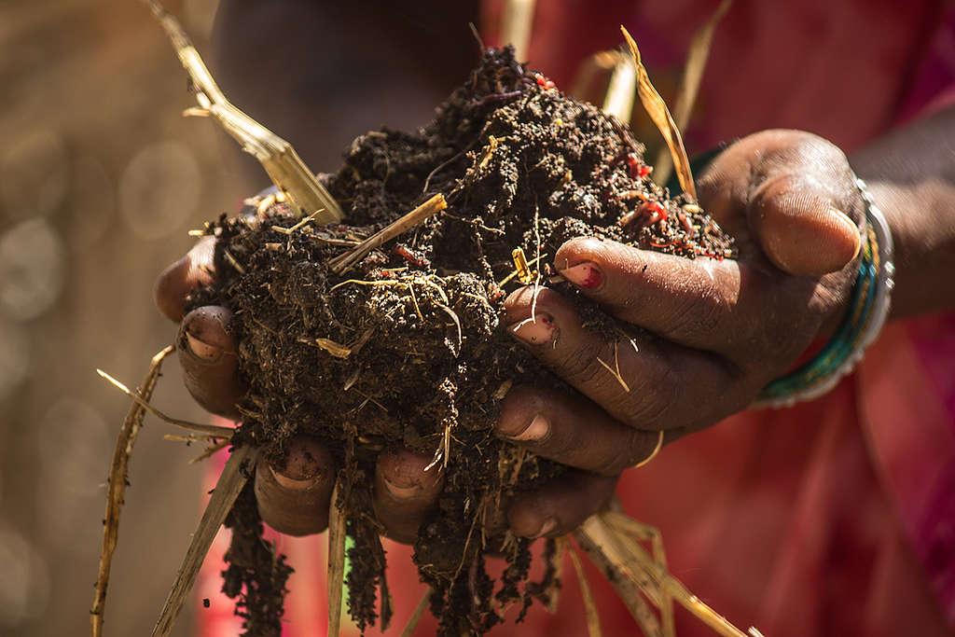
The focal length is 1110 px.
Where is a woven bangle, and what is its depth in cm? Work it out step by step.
Pixel: (850, 325)
Opposite edges: (787, 406), (890, 232)
Span in pixels = sqrt((890 - 787)^2 + (406 - 232)^2) = 202 px
Physical span ≈ 5.8 cm
Distance = focal length * physical span / span in pixels = 1110 * 5.8 / 202 = 31.9 cm
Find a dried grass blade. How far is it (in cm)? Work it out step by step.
Pixel: (662, 118)
Opposite edges: (622, 27), (694, 199)
Span in pixels = sqrt((694 - 622)^2 + (199 - 27)^2) = 186 px
Physical span ≈ 5.3 cm
Distance = focal length * physical span / span in pixels = 1110 * 5.3 / 186 = 31.6 cm
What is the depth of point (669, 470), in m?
0.42
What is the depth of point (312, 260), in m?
0.27
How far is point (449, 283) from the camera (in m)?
0.27
